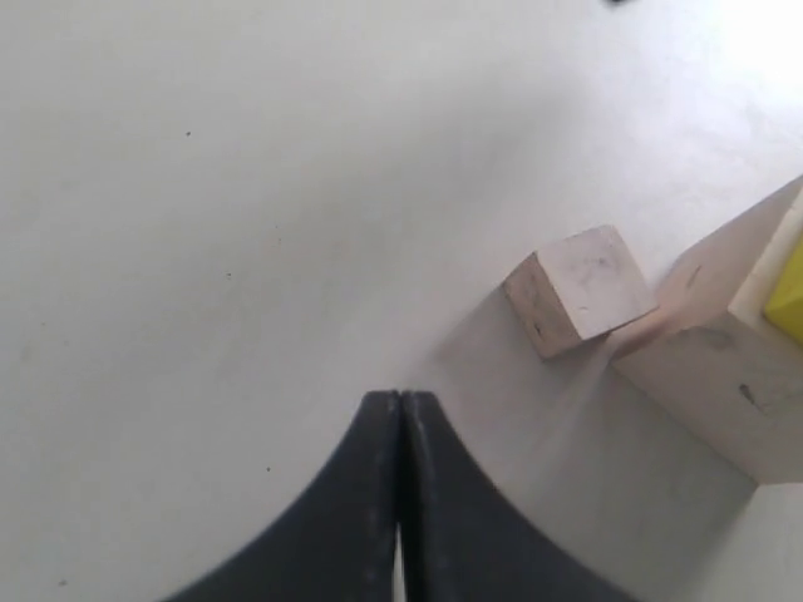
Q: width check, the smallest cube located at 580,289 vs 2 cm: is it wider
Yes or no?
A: yes
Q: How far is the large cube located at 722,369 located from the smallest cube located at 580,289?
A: Around 5.6 cm, point to point.
